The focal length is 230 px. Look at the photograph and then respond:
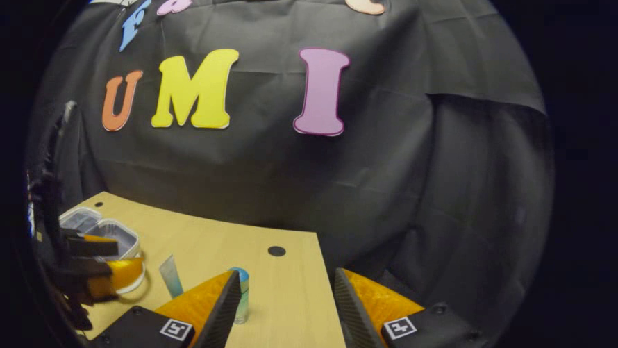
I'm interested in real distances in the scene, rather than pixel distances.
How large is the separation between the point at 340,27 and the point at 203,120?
2.031 feet

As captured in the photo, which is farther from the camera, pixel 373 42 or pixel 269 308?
pixel 373 42

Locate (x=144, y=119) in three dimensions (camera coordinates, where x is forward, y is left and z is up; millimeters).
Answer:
(683, 612, 261)

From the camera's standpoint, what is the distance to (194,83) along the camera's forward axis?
67.2 cm

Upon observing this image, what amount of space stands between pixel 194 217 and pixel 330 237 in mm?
524

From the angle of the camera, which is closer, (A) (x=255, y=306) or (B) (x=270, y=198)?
(A) (x=255, y=306)

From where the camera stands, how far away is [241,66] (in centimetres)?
67.3

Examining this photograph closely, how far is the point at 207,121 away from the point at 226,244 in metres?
0.463

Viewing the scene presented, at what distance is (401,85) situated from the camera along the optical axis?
2.480 feet

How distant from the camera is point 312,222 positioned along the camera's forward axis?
0.804 metres

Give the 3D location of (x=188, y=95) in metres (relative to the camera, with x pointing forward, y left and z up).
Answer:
(0.680, 0.407, 0.326)

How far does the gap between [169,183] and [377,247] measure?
873 millimetres

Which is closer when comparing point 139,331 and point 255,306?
point 139,331

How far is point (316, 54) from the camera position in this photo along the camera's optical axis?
0.678 metres

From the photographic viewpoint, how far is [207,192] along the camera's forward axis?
753mm

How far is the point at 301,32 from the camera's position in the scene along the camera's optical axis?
660 mm

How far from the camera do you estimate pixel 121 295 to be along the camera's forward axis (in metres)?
0.296

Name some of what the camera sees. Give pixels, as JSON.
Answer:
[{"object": "bottle", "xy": [241, 294]}, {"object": "tube", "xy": [170, 276]}]
